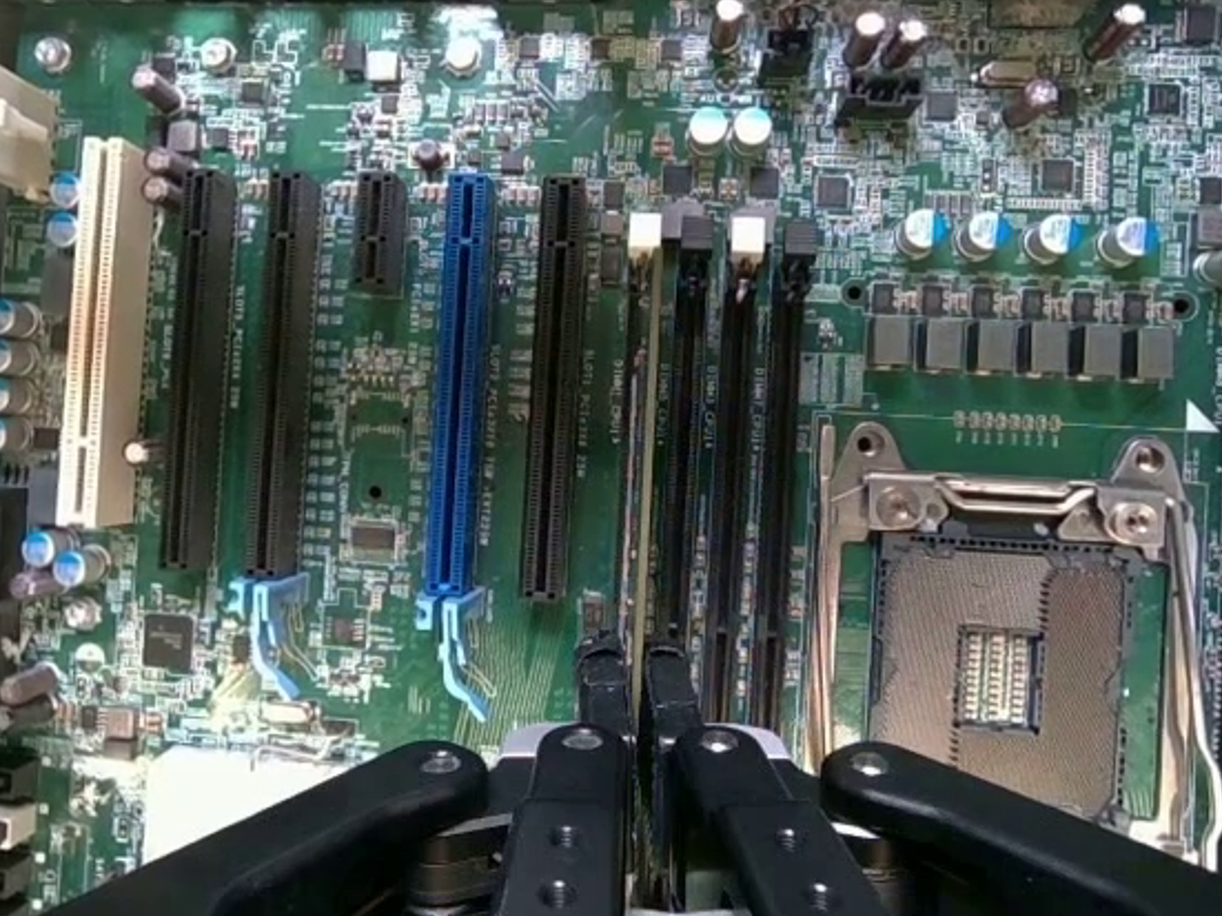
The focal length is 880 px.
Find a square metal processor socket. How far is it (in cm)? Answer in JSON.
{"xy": [1005, 664], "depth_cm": 17.9}
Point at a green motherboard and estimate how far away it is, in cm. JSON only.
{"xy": [384, 473], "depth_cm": 19.6}
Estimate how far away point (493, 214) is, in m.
0.194
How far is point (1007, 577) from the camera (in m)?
0.179
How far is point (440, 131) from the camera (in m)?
0.197
